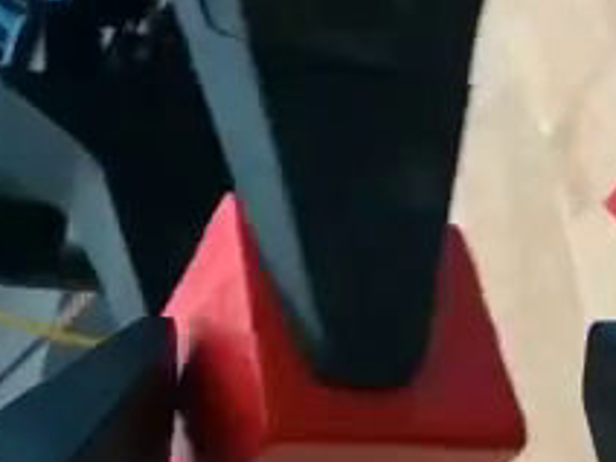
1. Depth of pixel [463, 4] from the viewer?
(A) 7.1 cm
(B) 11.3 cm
B
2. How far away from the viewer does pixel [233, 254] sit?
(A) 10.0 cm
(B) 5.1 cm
A
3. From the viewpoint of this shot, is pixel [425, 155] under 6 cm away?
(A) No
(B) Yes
A
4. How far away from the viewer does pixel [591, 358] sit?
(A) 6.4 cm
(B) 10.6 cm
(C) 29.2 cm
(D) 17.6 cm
B
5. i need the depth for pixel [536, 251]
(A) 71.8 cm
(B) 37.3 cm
B
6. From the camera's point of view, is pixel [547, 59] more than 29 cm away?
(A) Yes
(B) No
A
